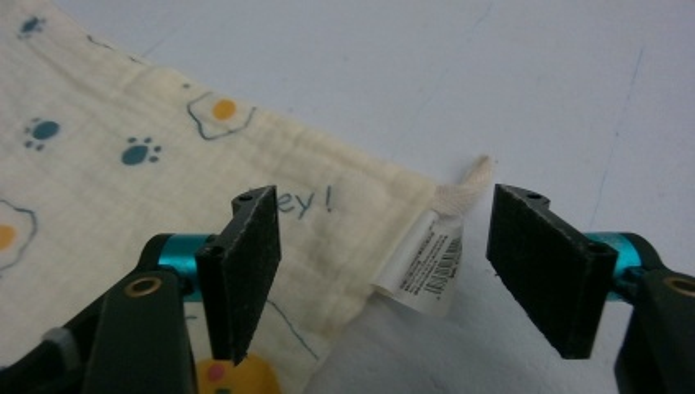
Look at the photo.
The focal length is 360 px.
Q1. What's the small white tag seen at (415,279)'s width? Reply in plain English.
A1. Approximately 0.020 meters.

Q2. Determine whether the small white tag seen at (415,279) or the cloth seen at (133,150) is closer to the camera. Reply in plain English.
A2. That's the small white tag.

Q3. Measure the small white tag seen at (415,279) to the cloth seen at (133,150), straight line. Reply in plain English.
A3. Straight line: 0.122 meters.

